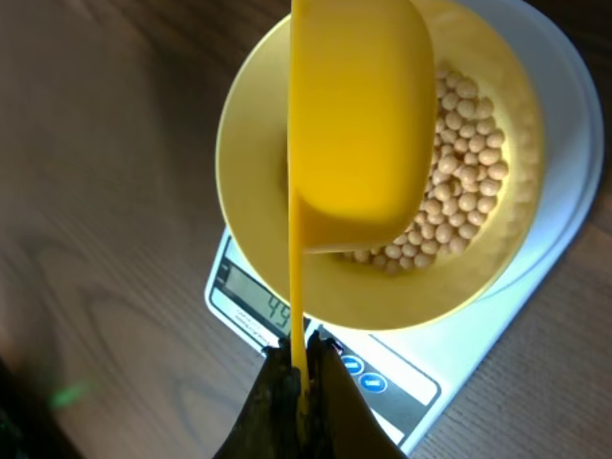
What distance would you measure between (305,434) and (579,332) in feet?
0.598

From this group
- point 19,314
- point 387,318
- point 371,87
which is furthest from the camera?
point 19,314

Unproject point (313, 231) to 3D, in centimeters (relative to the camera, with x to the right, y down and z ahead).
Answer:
(0.1, 0.0, 8.9)

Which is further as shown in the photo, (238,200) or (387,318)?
(238,200)

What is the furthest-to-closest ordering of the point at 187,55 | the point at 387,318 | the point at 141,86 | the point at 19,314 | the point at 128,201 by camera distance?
the point at 19,314
the point at 128,201
the point at 141,86
the point at 187,55
the point at 387,318

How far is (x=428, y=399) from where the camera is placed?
8.46 inches

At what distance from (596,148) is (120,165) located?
301 mm

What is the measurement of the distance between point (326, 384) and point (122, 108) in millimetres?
306

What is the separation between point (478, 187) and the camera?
0.170 metres

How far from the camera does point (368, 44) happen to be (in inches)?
3.45

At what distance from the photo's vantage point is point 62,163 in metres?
0.362

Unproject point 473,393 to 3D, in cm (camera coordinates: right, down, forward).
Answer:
(8.5, 8.4, 22.5)

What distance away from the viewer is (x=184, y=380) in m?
0.323

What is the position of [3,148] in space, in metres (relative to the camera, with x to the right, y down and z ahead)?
(-0.291, -0.078, 0.403)

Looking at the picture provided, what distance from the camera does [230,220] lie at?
179 millimetres

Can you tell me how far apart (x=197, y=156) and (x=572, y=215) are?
218mm

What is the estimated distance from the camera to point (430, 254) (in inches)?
7.21

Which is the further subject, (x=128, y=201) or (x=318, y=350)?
(x=128, y=201)

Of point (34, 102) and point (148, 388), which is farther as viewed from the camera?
point (34, 102)

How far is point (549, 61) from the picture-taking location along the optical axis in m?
0.158

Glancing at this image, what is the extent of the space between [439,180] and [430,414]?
4.65 inches

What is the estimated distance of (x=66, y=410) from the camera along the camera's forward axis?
1.330 ft

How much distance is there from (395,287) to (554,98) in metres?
0.091
